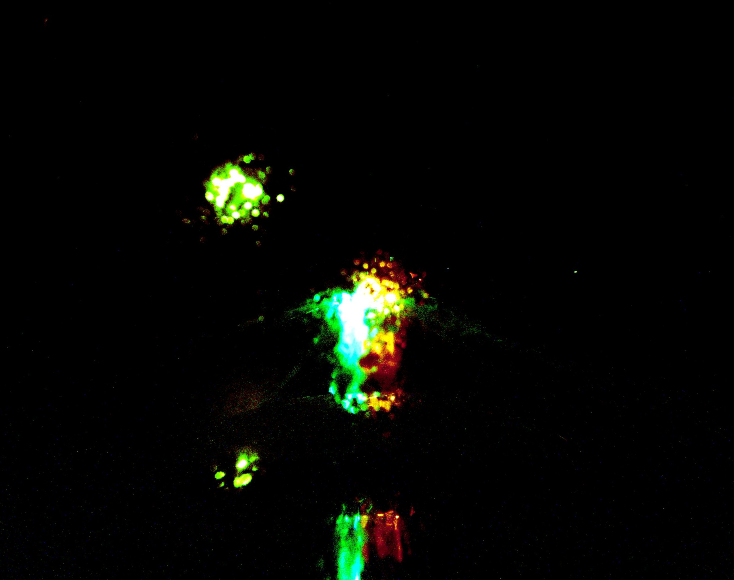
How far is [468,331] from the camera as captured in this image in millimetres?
8818

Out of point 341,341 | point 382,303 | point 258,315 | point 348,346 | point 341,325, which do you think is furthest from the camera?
point 258,315

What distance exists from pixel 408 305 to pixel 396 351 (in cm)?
1475

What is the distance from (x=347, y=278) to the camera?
6118cm

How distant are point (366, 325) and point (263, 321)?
220 inches

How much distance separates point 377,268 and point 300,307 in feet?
167

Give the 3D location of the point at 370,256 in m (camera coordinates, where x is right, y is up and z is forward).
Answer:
(-0.50, 8.48, 73.85)

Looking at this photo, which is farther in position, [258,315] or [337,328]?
[258,315]

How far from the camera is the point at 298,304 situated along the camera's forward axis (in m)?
23.5

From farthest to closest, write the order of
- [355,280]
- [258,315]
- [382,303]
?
[355,280] → [258,315] → [382,303]

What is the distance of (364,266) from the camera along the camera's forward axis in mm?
74447

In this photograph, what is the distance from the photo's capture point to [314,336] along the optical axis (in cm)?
899

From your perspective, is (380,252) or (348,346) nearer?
(348,346)

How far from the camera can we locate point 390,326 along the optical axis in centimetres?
1098

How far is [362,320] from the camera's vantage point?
13.1 metres

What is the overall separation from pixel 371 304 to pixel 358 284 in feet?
159

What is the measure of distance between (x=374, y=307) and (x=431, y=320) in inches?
111

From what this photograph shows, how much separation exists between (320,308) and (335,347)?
54.8 ft

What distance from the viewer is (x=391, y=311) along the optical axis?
13328 millimetres

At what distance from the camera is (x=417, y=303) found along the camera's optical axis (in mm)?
20872

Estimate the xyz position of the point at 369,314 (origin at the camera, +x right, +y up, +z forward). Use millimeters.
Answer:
(-124, -1257, 13504)

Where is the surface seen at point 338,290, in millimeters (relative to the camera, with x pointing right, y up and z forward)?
(-8988, -723, 74196)

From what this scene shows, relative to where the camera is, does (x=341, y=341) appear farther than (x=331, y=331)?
No
